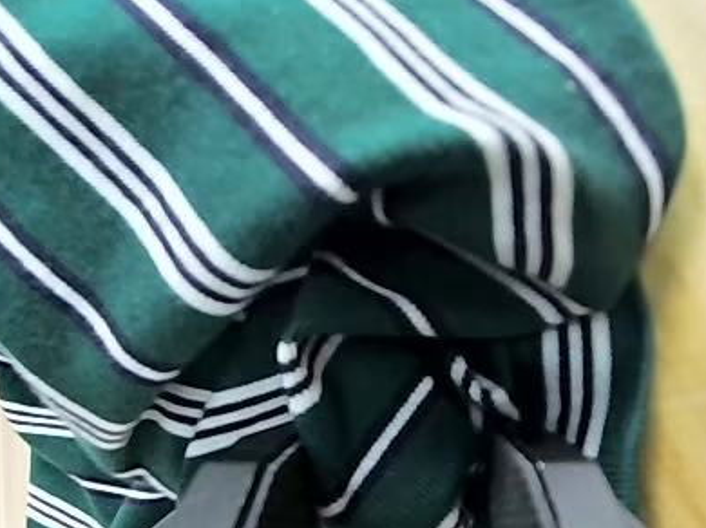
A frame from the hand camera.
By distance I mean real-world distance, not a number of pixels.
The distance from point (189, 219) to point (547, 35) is 2 inches.
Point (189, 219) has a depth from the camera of 3 inches.
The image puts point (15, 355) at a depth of 4 inches.
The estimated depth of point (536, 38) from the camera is 3 inches.
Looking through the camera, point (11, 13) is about 4 inches away.
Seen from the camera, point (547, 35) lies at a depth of 3 inches.
